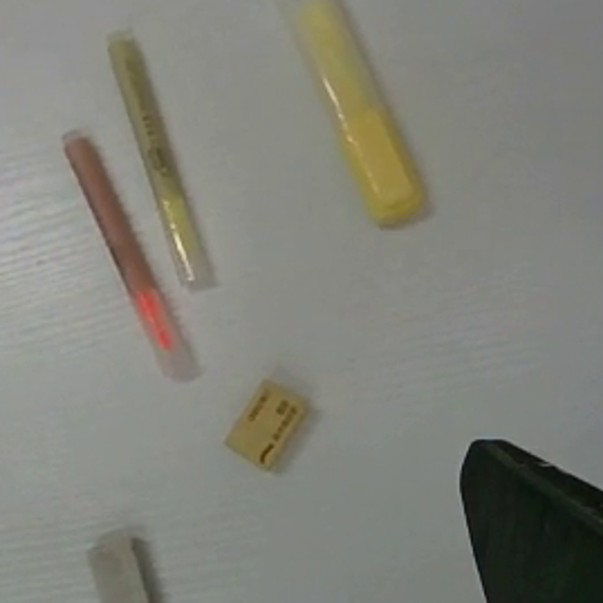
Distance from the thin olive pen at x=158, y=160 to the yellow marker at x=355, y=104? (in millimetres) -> 87 millimetres.
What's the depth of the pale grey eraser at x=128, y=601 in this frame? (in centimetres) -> 36.6 centimetres.
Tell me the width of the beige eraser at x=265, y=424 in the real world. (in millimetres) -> 22 millimetres.
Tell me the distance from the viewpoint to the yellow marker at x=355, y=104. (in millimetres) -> 367 millimetres.
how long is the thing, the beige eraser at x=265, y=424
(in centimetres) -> 3.4 centimetres.
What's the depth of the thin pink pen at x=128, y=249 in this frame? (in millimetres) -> 384 millimetres.
